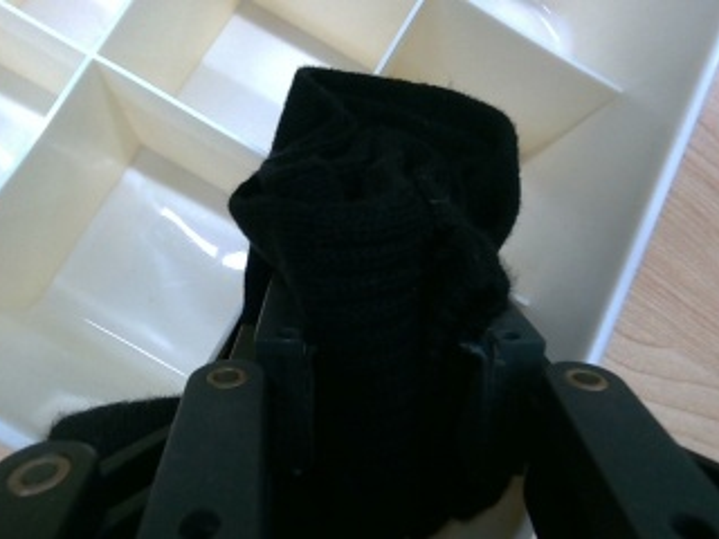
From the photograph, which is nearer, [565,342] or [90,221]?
[565,342]

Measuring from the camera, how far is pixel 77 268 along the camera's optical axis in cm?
14.0

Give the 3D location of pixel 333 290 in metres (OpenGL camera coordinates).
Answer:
(-0.004, -0.003, -0.077)

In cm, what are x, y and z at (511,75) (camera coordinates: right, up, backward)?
(4.3, 5.5, -14.1)

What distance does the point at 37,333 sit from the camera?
12.8cm

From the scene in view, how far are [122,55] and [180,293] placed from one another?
0.218 ft

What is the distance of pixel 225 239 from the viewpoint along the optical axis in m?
0.150

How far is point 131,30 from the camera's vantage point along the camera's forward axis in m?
0.113

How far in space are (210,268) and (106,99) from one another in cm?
5.5

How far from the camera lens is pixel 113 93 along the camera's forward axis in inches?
4.59

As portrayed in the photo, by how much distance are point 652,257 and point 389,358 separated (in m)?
0.146

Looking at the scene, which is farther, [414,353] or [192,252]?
[192,252]

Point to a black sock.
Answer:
(387,212)

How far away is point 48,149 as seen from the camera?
0.343 feet

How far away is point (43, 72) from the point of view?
0.130 m

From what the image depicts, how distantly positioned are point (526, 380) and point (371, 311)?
0.026 metres

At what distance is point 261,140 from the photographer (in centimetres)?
15.8

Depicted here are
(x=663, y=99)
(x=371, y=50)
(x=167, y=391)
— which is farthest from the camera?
(x=371, y=50)
